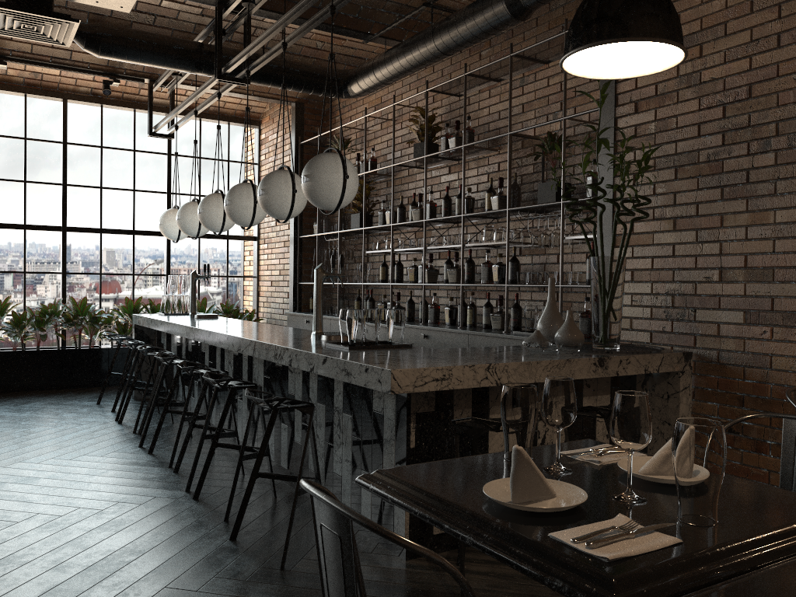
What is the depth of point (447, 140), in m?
6.09
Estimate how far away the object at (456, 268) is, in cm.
598.2
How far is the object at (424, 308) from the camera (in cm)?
645.1
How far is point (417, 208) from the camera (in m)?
6.41
